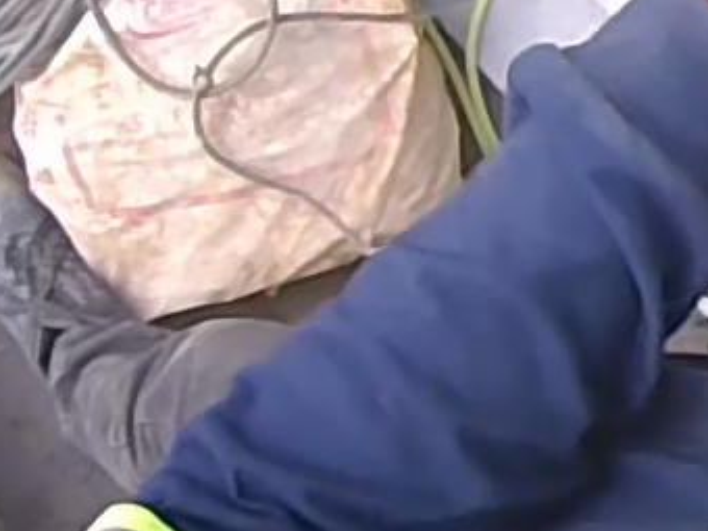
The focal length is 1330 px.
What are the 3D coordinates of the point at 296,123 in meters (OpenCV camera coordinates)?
(-0.050, -0.124, 1.162)

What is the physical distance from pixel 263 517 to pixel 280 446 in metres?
0.020

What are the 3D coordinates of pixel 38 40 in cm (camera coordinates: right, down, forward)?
(-28.6, -20.3, 117.9)

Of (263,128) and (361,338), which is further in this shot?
(263,128)

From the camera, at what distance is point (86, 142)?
1.174m

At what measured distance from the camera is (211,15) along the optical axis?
1.127 metres

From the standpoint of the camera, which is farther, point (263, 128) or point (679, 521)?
point (263, 128)

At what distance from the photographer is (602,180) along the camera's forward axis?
1.160 feet

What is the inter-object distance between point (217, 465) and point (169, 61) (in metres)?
0.824

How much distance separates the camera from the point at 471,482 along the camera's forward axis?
1.196ft

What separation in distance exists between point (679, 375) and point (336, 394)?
0.117 metres

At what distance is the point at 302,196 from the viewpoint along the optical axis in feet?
3.826

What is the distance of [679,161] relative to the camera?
1.171ft

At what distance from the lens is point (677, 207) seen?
0.362 m

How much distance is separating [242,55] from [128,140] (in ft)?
0.452

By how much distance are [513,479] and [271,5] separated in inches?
31.54

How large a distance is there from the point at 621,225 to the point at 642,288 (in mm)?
22

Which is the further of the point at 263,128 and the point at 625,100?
the point at 263,128

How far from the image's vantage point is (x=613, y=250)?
36.9 cm

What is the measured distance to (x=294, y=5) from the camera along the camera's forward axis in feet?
3.708

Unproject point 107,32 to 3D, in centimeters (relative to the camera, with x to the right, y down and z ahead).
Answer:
(-21.6, -20.4, 114.4)
